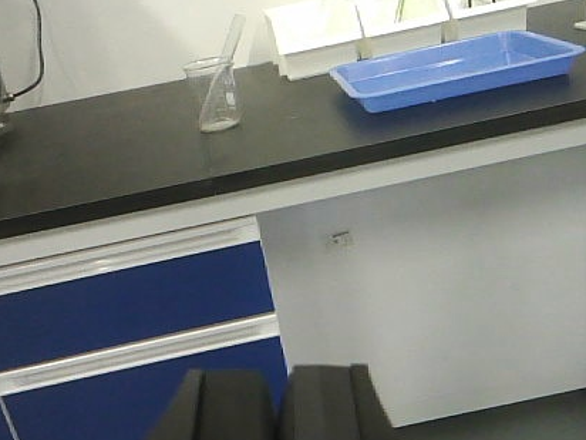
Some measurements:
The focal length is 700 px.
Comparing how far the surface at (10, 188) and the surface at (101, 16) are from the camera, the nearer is the surface at (10, 188).
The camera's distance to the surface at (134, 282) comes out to 3.0 feet.
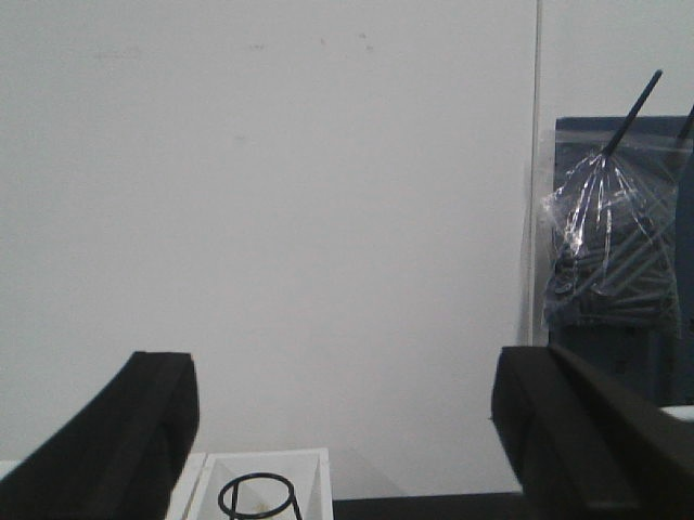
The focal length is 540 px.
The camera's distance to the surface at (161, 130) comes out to 2.3 feet.
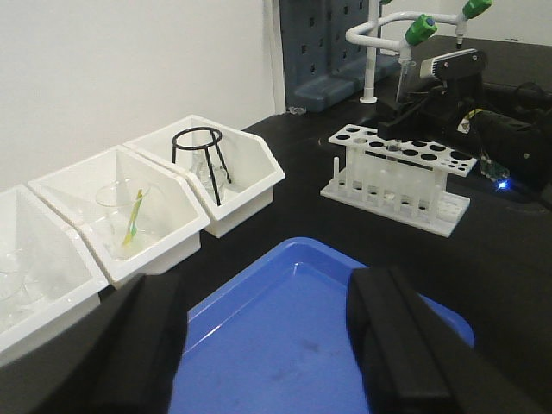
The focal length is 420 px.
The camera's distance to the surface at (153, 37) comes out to 2.5 feet.
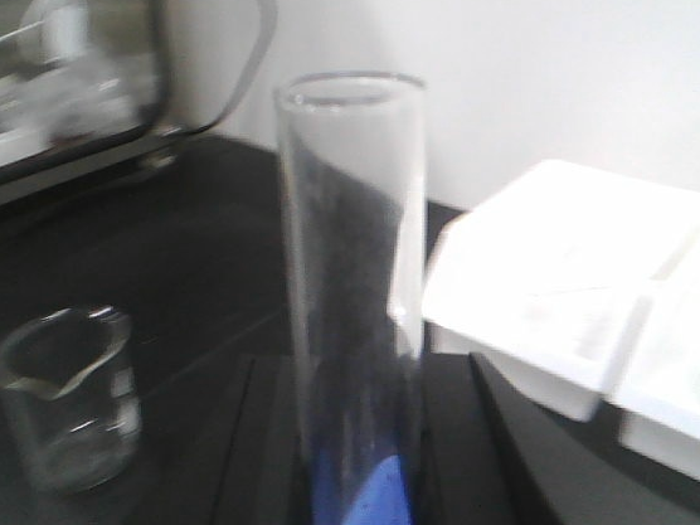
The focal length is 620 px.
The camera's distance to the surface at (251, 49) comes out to 3.1 feet.
